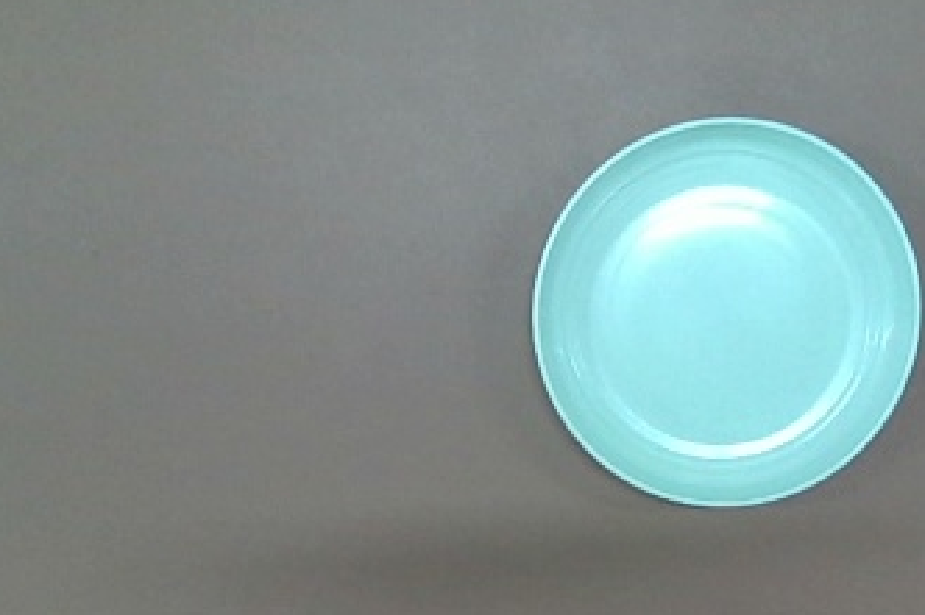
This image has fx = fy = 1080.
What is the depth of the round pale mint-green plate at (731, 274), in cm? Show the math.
Actual span: about 19.7 cm
Edge pixels: (725, 118), (725, 505)
Apparent span = 505 - 118 = 387 px
Depth = focal length * actual span / apparent span = 1080 * 19.7 / 387 = 55.0 cm
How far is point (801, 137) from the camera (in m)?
0.532
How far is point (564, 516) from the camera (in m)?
0.592
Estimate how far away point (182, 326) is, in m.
0.577
